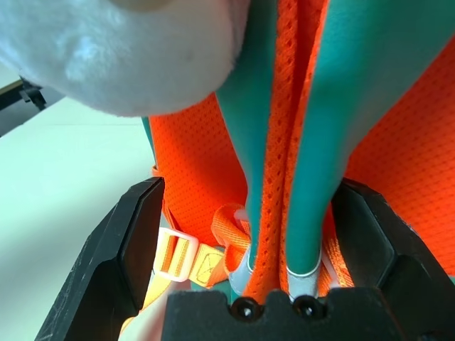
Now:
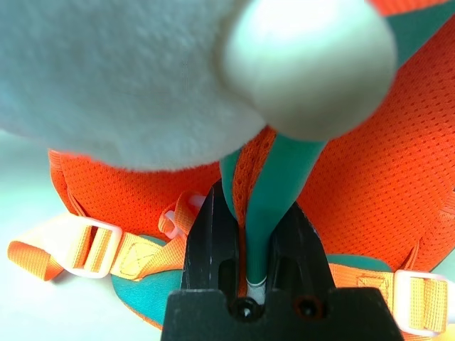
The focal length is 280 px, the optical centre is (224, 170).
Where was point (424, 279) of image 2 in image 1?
out of view
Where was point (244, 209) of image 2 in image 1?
moved
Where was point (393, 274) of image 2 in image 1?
out of view
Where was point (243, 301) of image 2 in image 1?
on the gripper
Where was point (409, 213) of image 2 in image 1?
out of view
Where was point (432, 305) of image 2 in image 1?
out of view
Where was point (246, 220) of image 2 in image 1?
moved
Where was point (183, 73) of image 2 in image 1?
out of view
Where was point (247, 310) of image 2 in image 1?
on the gripper
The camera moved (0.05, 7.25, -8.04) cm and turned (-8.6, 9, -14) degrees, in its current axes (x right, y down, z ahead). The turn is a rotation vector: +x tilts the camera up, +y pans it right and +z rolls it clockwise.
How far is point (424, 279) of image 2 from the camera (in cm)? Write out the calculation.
Match in image 1: out of view, so can't triangulate
Depth by eye ≈ 13.8 cm
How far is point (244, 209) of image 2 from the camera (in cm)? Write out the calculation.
Match in image 1: it moved, so can't triangulate
Depth by eye ≈ 8.8 cm
